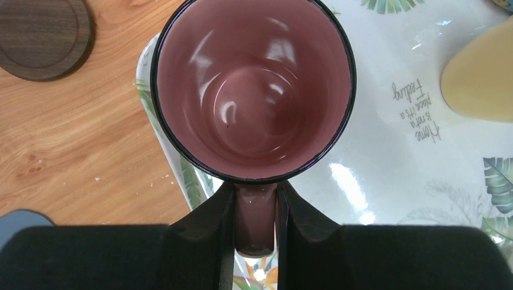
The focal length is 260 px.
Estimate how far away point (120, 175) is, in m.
0.227
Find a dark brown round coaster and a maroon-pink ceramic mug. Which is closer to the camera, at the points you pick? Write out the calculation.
Dark brown round coaster: at (47, 26), depth ≈ 21.7 cm
Maroon-pink ceramic mug: at (253, 70), depth ≈ 14.3 cm
Compare the depths: 14.3 < 21.7
Answer: maroon-pink ceramic mug
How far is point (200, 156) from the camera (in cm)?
11.4
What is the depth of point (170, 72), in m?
0.115
